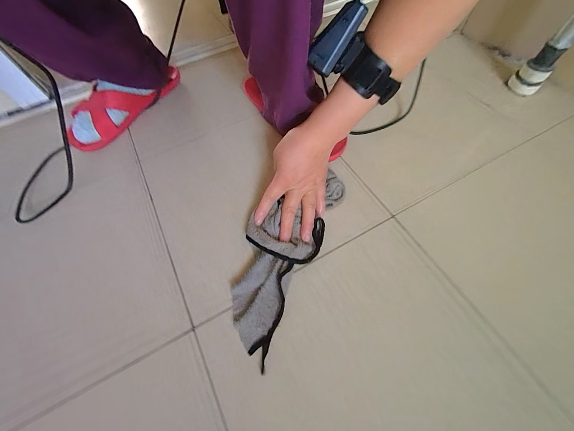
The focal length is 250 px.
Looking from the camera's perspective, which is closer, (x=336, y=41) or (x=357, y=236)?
(x=336, y=41)

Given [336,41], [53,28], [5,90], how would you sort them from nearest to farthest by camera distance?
[336,41] < [53,28] < [5,90]

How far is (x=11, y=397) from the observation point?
27.6cm

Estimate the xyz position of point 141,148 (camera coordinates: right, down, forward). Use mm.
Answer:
(-259, -120, 441)

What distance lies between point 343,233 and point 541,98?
480 millimetres

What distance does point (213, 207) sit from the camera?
1.233 feet

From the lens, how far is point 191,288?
0.318 meters

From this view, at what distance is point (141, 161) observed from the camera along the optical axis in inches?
16.76

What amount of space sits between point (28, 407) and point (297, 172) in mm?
399

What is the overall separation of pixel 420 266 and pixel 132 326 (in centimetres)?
37.1

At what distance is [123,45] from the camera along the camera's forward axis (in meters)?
0.359

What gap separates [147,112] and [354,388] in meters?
0.570

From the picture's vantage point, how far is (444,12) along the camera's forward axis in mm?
208

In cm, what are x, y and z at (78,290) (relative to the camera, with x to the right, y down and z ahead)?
(-28.1, 10.1, 33.3)

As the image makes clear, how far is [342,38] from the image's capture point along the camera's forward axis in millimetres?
250

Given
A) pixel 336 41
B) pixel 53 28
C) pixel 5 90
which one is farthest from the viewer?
pixel 5 90

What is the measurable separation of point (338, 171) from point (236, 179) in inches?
6.48

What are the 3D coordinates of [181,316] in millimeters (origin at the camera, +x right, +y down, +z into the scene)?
(-128, 124, 302)

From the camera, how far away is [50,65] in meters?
0.303

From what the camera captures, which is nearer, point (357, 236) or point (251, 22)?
point (251, 22)

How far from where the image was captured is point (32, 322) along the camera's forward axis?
1.013 feet

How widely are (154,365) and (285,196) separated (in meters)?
0.252

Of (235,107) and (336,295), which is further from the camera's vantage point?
(235,107)
